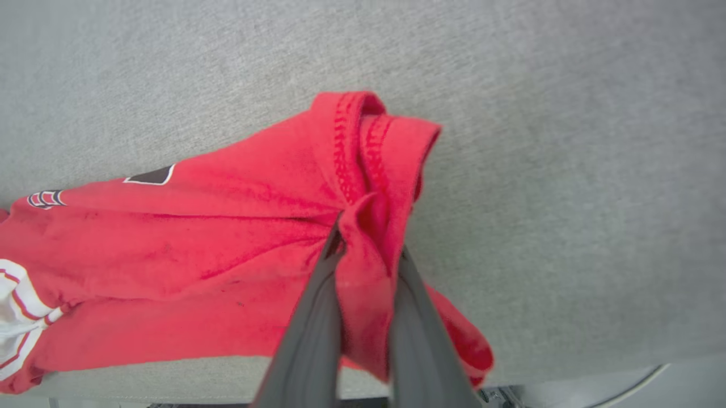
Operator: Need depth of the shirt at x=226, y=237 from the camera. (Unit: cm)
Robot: ~14.9 cm.
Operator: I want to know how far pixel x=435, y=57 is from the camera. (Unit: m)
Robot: ~0.131 m.
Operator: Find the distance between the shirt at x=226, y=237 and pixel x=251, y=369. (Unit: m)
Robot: ~0.088 m.
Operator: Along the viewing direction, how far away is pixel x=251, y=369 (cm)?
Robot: ~17.1 cm.
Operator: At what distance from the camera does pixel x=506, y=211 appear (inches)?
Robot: ~4.9 in.
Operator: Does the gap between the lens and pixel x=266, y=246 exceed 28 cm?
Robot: No.
